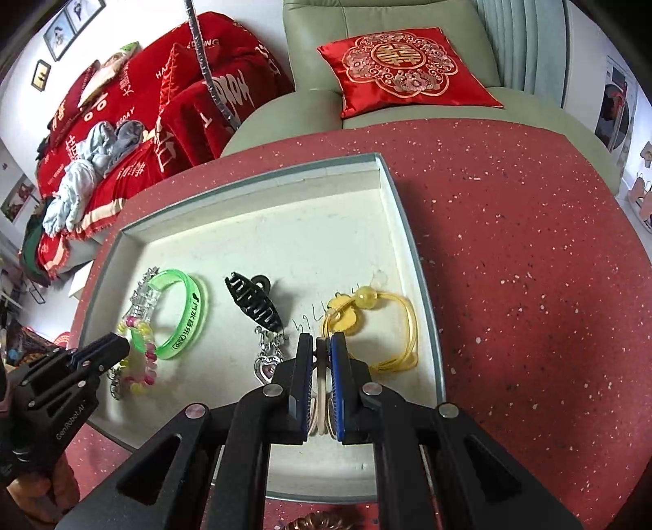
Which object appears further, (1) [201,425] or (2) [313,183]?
(2) [313,183]

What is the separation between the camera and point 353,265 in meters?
0.16

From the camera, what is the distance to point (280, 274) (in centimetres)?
17.3

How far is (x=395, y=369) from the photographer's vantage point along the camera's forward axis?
0.12 m

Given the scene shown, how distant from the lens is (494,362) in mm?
113

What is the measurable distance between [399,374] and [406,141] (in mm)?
231

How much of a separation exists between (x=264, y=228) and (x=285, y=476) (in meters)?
0.18

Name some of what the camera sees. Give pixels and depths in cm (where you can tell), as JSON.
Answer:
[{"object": "yellow cord bracelet", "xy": [379, 326]}, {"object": "heart pendant", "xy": [267, 359], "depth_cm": 13.8}]

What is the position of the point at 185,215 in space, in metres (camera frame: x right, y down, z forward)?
(-0.130, -0.062, 0.214)

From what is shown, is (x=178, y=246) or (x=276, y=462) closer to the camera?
(x=276, y=462)

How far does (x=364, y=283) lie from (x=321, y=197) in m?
0.09

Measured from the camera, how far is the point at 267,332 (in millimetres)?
145

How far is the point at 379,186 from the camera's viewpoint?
0.19 meters

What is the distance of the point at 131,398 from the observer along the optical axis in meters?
0.15

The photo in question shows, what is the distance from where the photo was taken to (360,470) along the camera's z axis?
0.10 meters

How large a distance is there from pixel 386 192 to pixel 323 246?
6.0cm

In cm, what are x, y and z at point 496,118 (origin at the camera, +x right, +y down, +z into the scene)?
(38.3, -34.5, 35.5)

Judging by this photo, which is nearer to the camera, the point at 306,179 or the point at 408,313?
the point at 408,313
